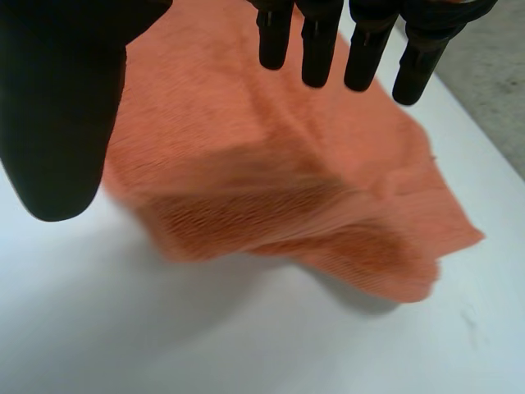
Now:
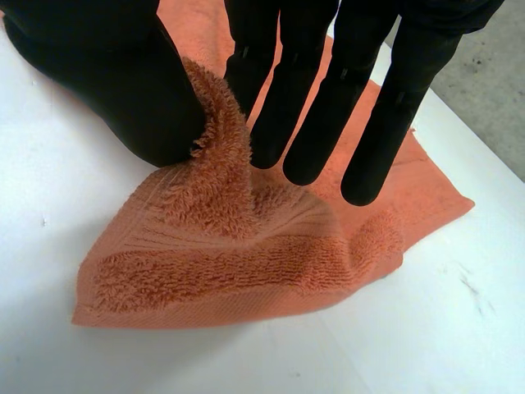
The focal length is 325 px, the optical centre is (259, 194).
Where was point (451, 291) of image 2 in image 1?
[447, 321]
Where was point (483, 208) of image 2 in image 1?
[496, 236]
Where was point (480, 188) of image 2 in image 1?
[496, 215]
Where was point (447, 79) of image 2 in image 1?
[478, 96]
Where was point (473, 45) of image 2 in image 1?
[508, 65]
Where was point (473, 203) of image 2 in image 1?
[484, 236]
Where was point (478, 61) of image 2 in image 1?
[513, 82]
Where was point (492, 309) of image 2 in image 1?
[486, 340]
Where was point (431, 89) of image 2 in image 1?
[460, 106]
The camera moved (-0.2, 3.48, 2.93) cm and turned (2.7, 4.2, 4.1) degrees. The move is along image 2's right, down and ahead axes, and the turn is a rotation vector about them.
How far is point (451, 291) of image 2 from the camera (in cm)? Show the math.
Match in image 1: (447, 321)
Lens distortion: small
Corrected for the turn = (447, 321) rotated by (-2.7, -4.2, -4.1) degrees = (428, 321)
Shift in y = 321 − 291 = 30 px
Pixels from centre = 321 − 194 = 127 px
Depth = (focal length × move down − pixels from centre × move ahead) ÷ shift = (325 × 3.48 − 127 × 2.93) ÷ 30 = (1131 − 372.11) ÷ 30 = 758.89 ÷ 30 = 25.3 cm
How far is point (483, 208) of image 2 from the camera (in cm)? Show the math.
Match in image 1: (496, 236)
Lens distortion: small
Corrected for the turn = (496, 236) rotated by (-2.7, -4.2, -4.1) degrees = (465, 234)
Shift in y = 234 − 208 = 26 px
Pixels from centre = 234 − 194 = 40 px
Depth = (focal length × move down − pixels from centre × move ahead) ÷ shift = (325 × 3.48 − 40 × 2.93) ÷ 26 = (1131 − 117.2) ÷ 26 = 1013.8 ÷ 26 = 39.0 cm
